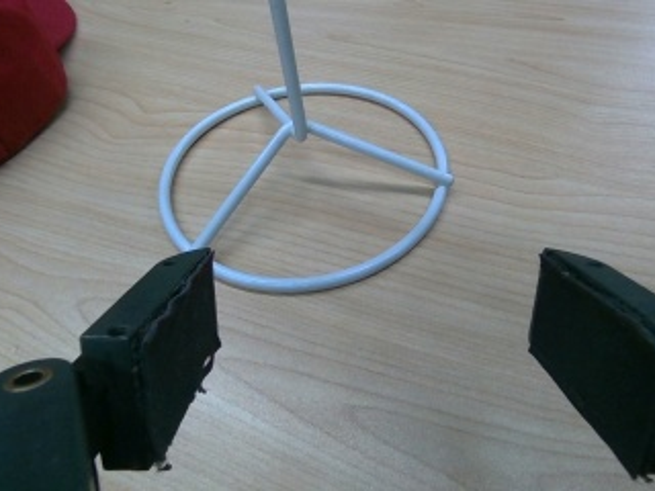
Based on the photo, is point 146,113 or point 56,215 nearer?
point 56,215

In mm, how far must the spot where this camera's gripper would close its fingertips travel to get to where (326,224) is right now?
83

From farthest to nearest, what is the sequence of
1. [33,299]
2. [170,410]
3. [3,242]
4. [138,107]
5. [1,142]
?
[138,107] > [1,142] > [3,242] > [33,299] > [170,410]

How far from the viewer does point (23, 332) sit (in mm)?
174

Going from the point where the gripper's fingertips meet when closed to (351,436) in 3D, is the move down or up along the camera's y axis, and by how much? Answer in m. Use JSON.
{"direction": "down", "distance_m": 0.053}

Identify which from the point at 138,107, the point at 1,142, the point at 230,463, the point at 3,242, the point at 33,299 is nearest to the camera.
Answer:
the point at 230,463

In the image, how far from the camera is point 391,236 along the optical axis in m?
0.185

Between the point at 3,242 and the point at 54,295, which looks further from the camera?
the point at 3,242

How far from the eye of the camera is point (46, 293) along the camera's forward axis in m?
0.184

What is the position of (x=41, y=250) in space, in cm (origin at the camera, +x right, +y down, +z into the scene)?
(-12.7, 0.2, 19.9)

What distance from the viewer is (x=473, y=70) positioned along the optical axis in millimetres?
253

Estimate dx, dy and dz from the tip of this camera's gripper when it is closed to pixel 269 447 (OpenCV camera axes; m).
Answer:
(-0.029, 0.057, 0.027)

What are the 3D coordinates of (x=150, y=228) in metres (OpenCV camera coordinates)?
(-0.079, -0.008, 0.201)

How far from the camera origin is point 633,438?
6.8cm

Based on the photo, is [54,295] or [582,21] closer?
[54,295]

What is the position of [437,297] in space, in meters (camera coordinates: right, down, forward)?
(0.041, 0.019, 0.166)

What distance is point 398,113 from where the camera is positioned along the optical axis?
235mm

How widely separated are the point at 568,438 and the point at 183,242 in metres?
0.156

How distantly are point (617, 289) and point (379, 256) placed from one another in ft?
0.341

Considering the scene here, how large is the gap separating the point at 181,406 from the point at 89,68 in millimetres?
292

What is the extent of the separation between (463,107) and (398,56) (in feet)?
0.206

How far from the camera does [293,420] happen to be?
14.3 centimetres

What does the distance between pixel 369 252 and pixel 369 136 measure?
0.073 m

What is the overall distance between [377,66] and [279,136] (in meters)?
0.111

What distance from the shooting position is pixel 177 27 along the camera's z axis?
31.8 centimetres

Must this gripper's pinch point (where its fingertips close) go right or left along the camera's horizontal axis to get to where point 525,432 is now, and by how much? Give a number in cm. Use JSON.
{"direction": "right", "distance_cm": 5.0}

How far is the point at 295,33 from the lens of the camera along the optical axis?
298 millimetres
